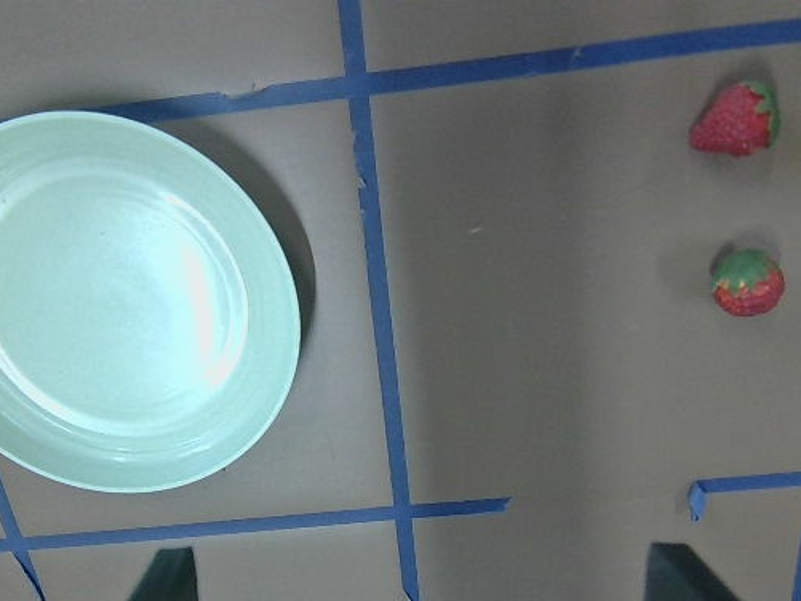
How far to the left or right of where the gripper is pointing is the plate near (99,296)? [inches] 6.0 in left
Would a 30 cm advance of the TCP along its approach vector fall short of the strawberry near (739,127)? no
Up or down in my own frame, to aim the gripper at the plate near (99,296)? up
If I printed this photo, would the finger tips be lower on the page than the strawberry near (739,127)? yes
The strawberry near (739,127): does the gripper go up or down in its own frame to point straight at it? up
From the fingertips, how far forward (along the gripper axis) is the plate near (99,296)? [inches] approx. 9.0 in
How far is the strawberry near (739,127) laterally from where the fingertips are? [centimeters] 14.4 cm right
